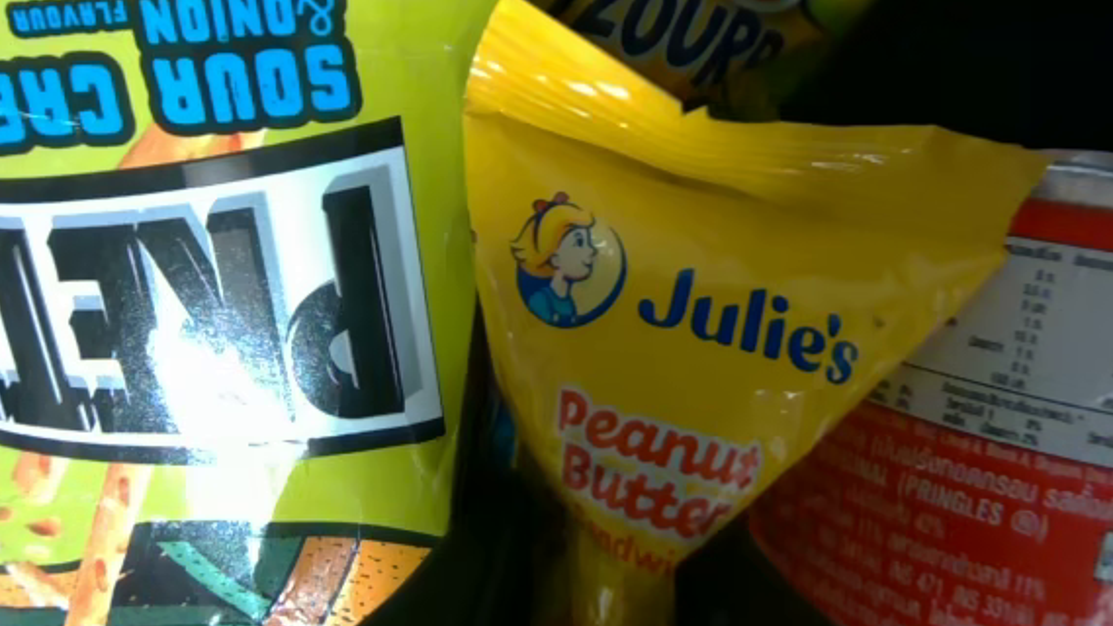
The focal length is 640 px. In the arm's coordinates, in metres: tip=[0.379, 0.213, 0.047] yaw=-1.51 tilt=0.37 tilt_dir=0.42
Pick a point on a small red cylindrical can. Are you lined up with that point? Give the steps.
Small red cylindrical can: at (1025, 423)
Spot straight below the gripper: (585, 518)
Error right in the picture ≈ 0.054 m
Error up in the picture ≈ 0.021 m
Picture right, in the arm's axes = (cos(yaw), sin(yaw)) = (cos(-1.51), sin(-1.51)) = (0.061, -0.998)
Picture up, in the arm's axes = (-sin(yaw), cos(yaw)) = (0.998, 0.061)
Move = error right × picture right + error up × picture up = 0.054 × (0.061, -0.998) + 0.021 × (0.998, 0.061) = (0.024, -0.053) m
Goal = tip + move = (0.379, 0.213) + (0.024, -0.053) = (0.403, 0.160) m
Length of the move = √(0.024² + (-0.053)²) = 0.058 m
Lined up (within 0.02 m)? 0.058 ≥ 0.02, so no
